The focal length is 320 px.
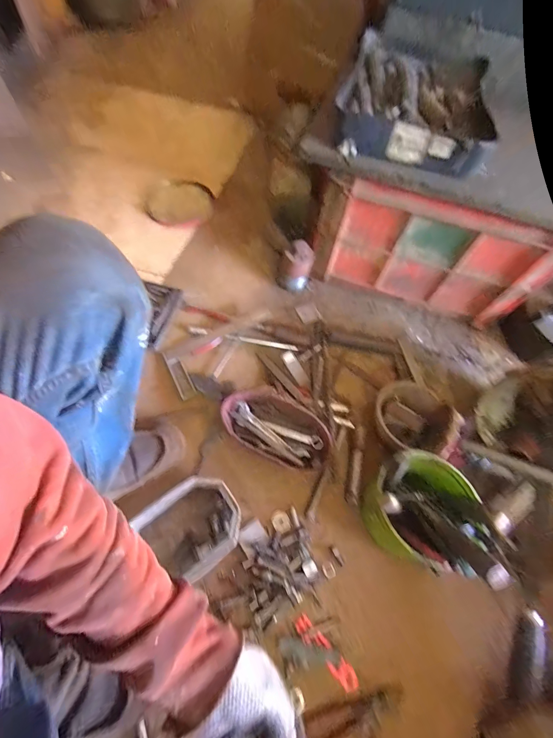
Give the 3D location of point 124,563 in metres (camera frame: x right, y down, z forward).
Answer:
(-0.138, 0.177, 0.288)

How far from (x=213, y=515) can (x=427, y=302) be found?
678mm

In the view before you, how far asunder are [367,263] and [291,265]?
0.17 metres

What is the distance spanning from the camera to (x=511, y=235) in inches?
22.67

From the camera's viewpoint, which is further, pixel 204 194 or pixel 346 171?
pixel 204 194

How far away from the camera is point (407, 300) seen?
0.78m

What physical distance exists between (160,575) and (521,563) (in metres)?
0.57

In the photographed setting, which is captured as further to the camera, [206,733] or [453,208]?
[453,208]

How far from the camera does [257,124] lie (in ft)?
3.20

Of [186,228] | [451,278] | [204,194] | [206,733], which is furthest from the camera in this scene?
[204,194]

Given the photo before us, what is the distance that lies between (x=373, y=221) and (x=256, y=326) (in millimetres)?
323

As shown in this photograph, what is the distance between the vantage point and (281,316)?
749 millimetres

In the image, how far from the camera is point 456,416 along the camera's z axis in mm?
555

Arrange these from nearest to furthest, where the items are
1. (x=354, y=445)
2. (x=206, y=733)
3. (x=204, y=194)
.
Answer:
(x=206, y=733) < (x=354, y=445) < (x=204, y=194)

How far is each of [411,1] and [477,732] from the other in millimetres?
1211

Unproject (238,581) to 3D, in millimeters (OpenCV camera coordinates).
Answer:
(-61, 344, 513)

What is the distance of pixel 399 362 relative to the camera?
0.72 m

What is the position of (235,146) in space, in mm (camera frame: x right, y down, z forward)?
(-130, -705, 1002)

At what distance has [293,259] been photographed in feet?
2.40

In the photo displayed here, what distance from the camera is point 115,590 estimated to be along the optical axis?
27.9 cm

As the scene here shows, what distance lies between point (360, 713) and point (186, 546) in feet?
1.11

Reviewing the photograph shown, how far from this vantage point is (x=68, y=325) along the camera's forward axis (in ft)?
0.78
